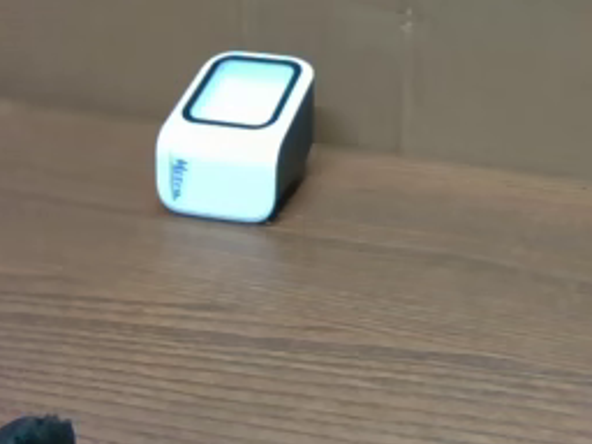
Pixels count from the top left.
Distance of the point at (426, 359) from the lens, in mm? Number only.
405
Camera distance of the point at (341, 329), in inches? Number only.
17.0
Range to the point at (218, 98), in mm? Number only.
567
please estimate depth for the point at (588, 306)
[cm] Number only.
44.0
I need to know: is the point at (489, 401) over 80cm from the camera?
nope
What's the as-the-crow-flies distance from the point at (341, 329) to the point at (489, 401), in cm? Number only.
9.8
